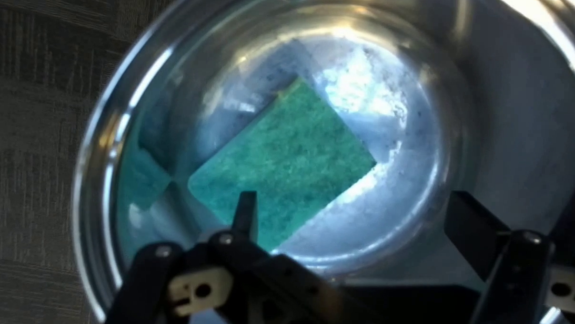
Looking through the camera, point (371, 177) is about 21.1 cm away.
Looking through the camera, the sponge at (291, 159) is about 19.1 cm away.
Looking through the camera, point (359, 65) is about 18.9 cm away.
